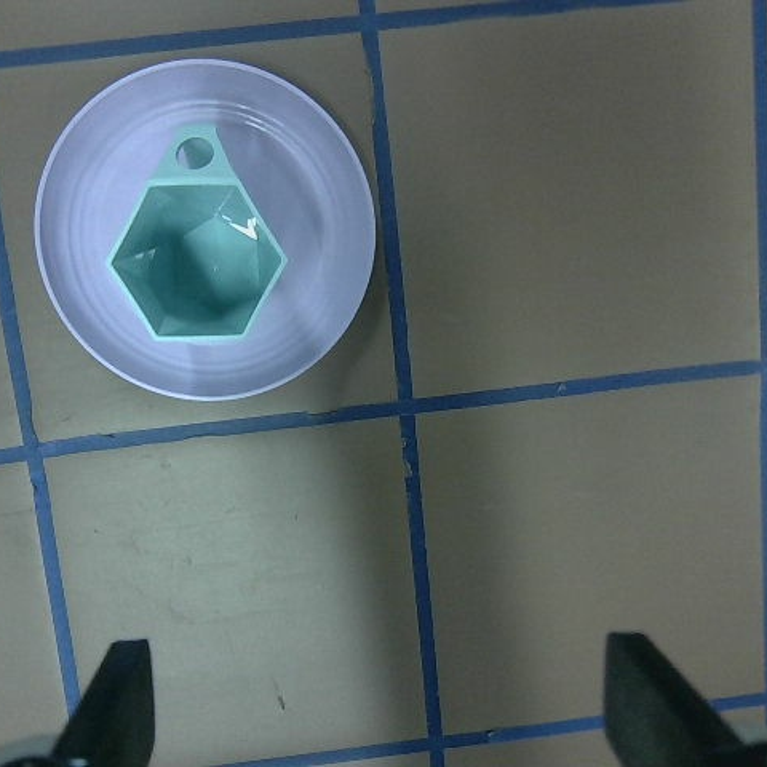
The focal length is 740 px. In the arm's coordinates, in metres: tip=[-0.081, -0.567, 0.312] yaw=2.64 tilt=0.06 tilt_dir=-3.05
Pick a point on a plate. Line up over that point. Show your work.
Plate: at (291, 155)
Going straight down, the gripper lands at: (314, 435)
Error right in the image ≈ -0.011 m
Error up in the image ≈ 0.174 m
Image right, in the arm's axes = (cos(yaw), sin(yaw)) = (cos(2.64), sin(2.64)) = (-0.877, 0.481)
Image up, in the arm's axes = (-sin(yaw), cos(yaw)) = (-0.481, -0.877)
Move = error right × image right + error up × image up = -0.011 × (-0.877, 0.481) + 0.174 × (-0.481, -0.877) = (-0.074, -0.158) m
Target = tip + move = (-0.081, -0.567) + (-0.074, -0.158) = (-0.155, -0.725) m
Length of the move = √((-0.074)² + (-0.158)²) = 0.174 m
Lined up already (within 0.02 m)? 0.174 ≥ 0.02, so no
